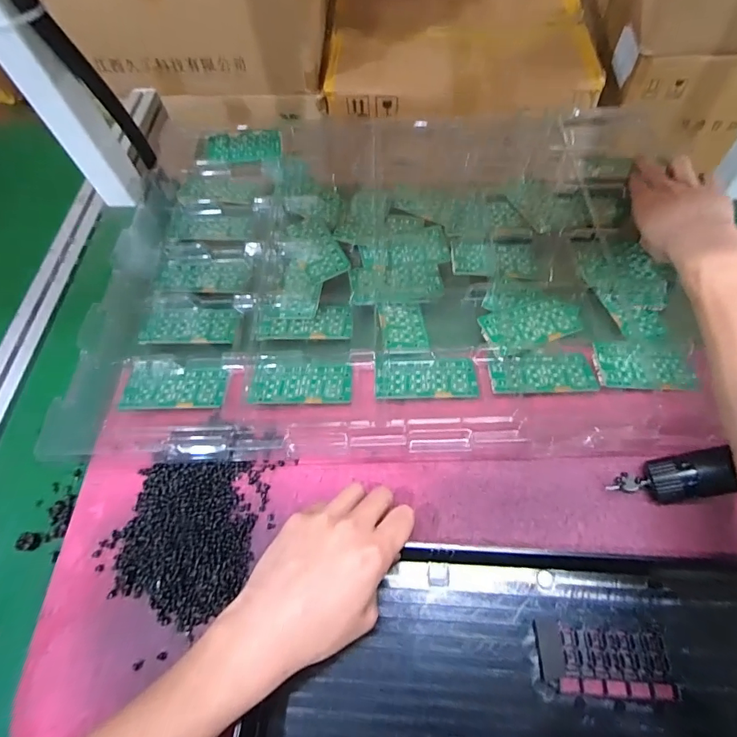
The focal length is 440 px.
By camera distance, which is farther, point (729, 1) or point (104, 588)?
point (729, 1)

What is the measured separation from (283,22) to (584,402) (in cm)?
80.8

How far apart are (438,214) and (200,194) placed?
28.7cm

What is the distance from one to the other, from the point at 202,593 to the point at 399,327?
0.277 metres

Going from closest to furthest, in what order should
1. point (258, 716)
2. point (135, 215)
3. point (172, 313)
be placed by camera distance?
point (258, 716) → point (172, 313) → point (135, 215)

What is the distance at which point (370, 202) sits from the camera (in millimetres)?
513

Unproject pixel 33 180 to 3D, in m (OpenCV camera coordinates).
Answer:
(-0.502, -0.285, 0.679)

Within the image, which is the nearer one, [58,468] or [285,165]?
[58,468]

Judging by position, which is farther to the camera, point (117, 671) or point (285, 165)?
point (285, 165)

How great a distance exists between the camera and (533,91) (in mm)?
835

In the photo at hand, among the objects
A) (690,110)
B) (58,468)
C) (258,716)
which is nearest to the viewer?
(258,716)

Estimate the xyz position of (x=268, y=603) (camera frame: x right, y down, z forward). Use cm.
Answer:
(-6.0, 14.1, 28.1)

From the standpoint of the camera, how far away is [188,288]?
48.4cm

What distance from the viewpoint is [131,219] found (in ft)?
1.721

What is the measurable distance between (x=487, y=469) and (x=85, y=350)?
0.392 m

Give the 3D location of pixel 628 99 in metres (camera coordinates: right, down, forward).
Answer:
(0.529, -0.548, 0.852)

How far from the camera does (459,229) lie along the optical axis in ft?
1.600

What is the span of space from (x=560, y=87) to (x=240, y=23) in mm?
607

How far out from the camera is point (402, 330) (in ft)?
1.442

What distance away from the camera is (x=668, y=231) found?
15.51 inches

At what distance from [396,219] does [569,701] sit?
1.482ft

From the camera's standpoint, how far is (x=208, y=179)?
546 mm

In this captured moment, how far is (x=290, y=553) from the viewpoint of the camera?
0.302 metres
